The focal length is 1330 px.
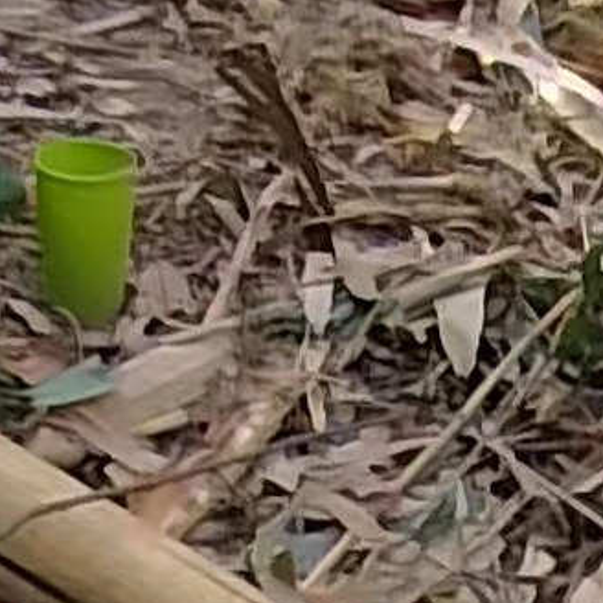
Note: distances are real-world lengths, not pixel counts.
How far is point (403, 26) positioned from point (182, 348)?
1.211 metres

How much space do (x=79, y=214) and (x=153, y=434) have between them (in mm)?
190

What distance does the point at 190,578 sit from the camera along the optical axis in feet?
2.538

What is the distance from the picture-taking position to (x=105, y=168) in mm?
1044

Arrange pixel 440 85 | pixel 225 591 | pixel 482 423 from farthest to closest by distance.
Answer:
1. pixel 440 85
2. pixel 482 423
3. pixel 225 591

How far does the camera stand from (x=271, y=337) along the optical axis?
3.558 feet

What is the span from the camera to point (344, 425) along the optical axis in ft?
3.291

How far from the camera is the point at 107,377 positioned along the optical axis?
0.981 meters

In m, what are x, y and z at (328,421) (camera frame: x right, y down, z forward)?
(0.020, 0.091, 0.999)

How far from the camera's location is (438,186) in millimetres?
1413

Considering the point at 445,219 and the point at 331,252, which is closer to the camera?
the point at 331,252

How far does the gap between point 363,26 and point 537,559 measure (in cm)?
130.7

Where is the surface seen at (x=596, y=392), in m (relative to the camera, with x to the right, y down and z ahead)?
(0.230, 0.071, 1.026)

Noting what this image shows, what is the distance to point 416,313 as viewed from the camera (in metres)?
1.167

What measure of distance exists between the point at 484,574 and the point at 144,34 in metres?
1.310

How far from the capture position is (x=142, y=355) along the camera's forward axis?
102.2 cm

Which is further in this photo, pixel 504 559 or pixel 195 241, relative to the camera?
pixel 195 241

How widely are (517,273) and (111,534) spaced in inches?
21.41

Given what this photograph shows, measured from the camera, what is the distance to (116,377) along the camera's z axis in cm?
98.3

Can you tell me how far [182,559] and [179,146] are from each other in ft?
2.501

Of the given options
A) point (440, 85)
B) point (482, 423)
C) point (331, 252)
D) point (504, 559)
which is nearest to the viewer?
point (504, 559)

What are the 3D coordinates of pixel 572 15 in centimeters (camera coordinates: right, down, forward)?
(54.4, -57.2, 267.1)

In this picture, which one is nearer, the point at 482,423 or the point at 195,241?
the point at 482,423
